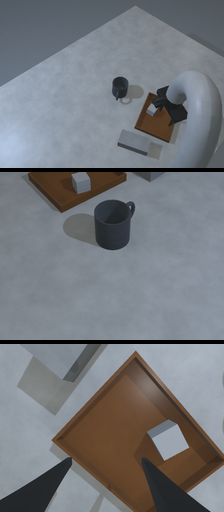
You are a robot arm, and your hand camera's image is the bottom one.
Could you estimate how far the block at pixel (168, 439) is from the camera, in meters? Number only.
0.209
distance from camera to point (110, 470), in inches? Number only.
10.3
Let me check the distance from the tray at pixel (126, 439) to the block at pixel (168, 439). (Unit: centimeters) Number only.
6.7
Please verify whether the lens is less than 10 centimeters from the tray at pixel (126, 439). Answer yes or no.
No
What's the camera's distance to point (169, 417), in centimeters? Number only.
24.1
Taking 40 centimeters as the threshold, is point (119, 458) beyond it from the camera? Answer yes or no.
No
